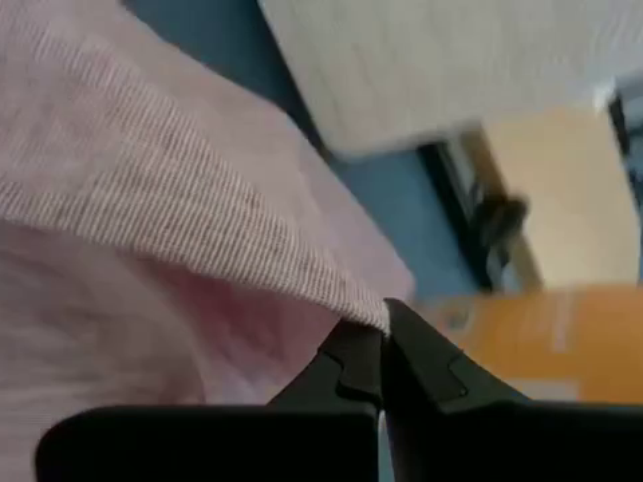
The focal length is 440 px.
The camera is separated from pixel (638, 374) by twenty centimetres.
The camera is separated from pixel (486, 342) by twenty-six centimetres.
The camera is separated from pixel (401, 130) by twenty-four centimetres.
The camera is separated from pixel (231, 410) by four centimetres.
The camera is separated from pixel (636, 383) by nineteen centimetres.
